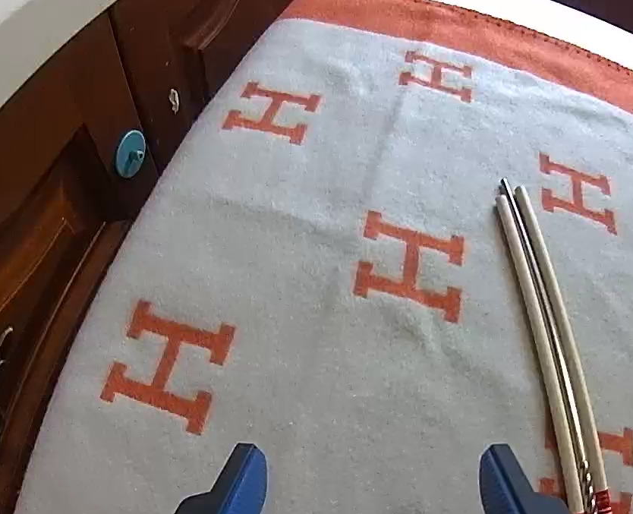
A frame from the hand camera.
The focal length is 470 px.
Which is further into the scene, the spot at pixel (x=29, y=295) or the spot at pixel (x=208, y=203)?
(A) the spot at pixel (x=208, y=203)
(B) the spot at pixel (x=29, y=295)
(B) the spot at pixel (x=29, y=295)

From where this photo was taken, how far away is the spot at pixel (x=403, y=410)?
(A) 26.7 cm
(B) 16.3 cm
(B) 16.3 cm

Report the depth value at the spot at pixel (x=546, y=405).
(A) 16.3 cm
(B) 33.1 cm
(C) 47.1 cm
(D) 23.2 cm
(A) 16.3 cm

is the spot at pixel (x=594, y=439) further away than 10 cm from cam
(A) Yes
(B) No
(A) Yes

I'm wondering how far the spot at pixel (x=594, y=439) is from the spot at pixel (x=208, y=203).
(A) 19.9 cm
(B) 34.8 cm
(A) 19.9 cm

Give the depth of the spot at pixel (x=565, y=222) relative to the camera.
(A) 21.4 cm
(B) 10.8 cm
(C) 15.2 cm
(A) 21.4 cm

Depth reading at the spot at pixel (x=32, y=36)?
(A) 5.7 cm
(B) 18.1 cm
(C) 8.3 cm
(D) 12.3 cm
(B) 18.1 cm

